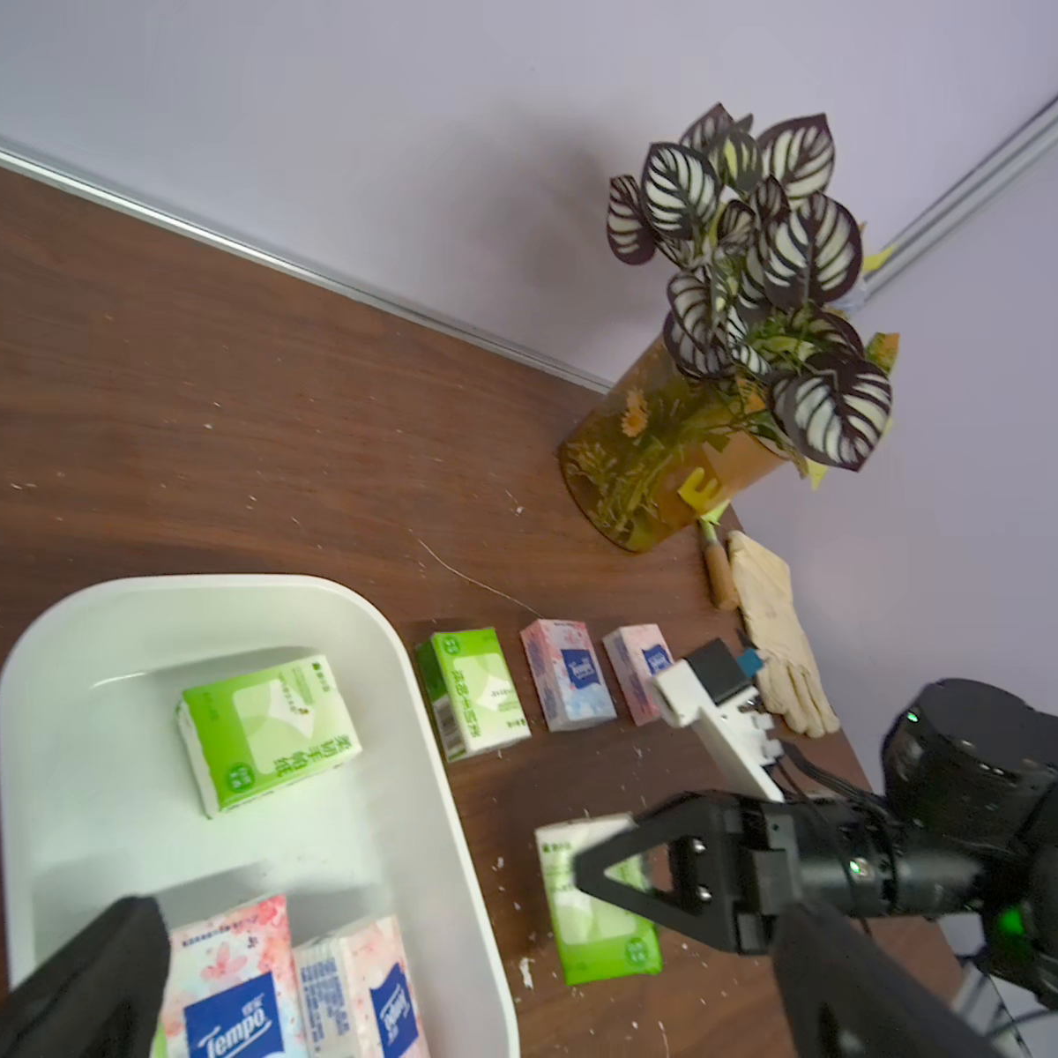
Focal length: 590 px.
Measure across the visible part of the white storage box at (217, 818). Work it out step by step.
Real span ~ 17.0 cm
Endpoints: (0, 822), (456, 814)
Apparent span = sqrt((456 - 0)**2 + (822 - 814)**2) = 456 px
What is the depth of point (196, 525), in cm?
34.0
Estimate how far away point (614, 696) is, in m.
0.48
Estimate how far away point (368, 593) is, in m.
0.39
